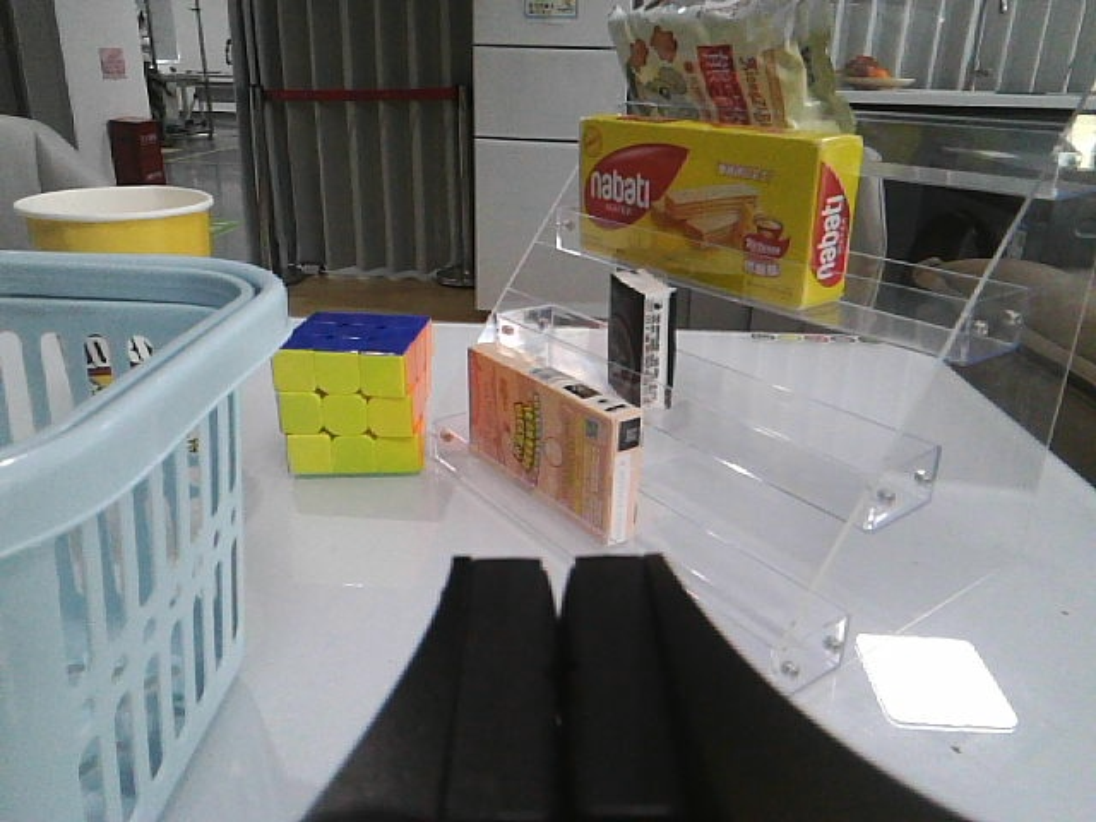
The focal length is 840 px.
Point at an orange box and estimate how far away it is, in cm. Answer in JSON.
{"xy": [737, 209], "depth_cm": 49.0}
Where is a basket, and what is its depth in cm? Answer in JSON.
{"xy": [96, 680], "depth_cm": 25.3}
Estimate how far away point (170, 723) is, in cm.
31.2
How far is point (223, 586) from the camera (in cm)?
35.1
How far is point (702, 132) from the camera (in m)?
0.493
